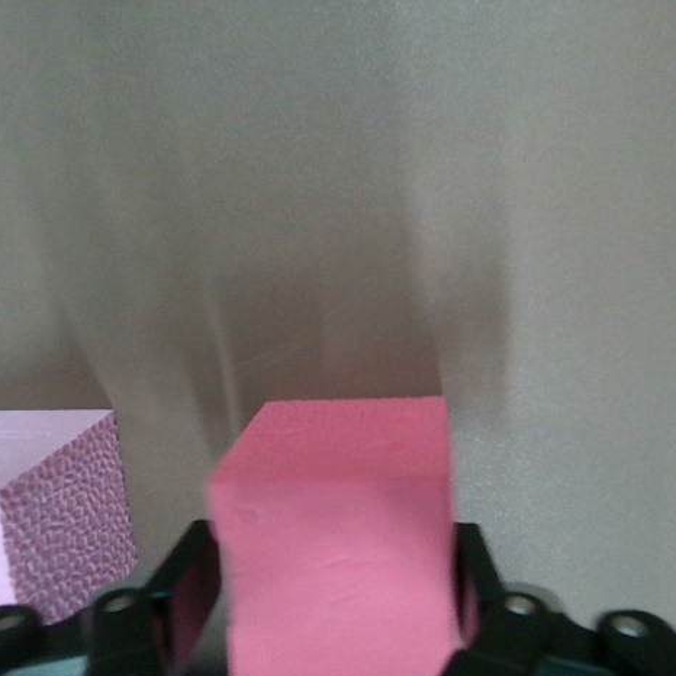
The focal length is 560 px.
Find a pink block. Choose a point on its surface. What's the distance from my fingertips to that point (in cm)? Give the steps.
Where the fingertips would meet: at (334, 567), depth ≈ 16.4 cm
Pink block: at (331, 499), depth ≈ 12.6 cm
Ahead = object depth - fingertip depth = 12.6 - 16.4 = -3.8 cm
Right of the fingertips ≈ 0.2 cm
Down from the fingertips ≈ -3.0 cm
Distance = sqrt(ahead^2 + right^2 + down^2) = sqrt((-3.8)^2 + 0.2^2 + (-3.0)^2) = 4.8 cm
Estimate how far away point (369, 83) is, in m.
0.164
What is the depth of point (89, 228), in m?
0.177
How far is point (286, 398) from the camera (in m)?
0.188
